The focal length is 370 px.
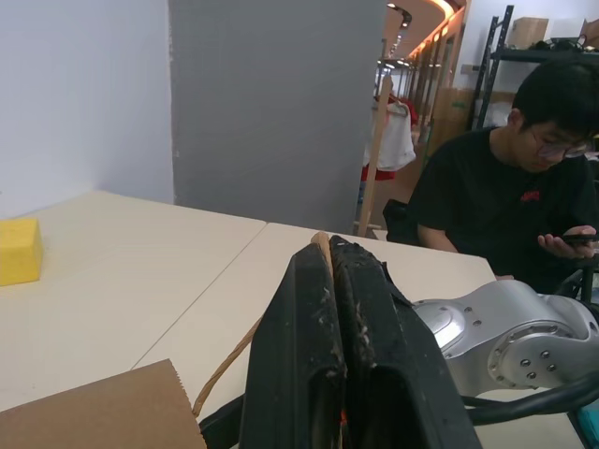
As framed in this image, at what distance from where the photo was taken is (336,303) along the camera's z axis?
7.2cm

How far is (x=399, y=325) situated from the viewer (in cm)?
6.3

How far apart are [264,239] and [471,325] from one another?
458 mm

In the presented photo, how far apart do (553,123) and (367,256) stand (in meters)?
0.921

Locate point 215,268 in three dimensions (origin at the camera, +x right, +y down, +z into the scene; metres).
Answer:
(-0.120, 0.065, 0.537)

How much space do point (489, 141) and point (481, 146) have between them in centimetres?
2.2

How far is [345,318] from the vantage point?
0.066 m

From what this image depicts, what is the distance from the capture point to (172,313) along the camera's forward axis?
1.410 ft

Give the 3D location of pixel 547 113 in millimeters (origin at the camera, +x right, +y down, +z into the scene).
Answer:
(541, -241, 796)

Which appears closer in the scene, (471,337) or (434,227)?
(471,337)

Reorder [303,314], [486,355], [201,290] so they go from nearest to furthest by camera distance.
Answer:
[303,314], [486,355], [201,290]

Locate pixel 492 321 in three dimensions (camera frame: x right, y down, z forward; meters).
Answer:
(0.115, 0.058, 0.218)

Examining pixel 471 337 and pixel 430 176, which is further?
pixel 430 176

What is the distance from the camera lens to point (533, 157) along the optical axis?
0.838 m

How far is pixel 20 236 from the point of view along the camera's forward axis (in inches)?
18.87

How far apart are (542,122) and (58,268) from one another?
0.957 m

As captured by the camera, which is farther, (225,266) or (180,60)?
(180,60)

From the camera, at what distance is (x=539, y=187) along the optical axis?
0.893m

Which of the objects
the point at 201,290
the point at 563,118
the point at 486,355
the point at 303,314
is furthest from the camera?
the point at 563,118

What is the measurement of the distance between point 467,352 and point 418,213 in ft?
2.545

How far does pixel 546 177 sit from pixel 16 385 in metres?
1.051

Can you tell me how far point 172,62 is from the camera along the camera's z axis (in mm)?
968

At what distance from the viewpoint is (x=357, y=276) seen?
7.4cm
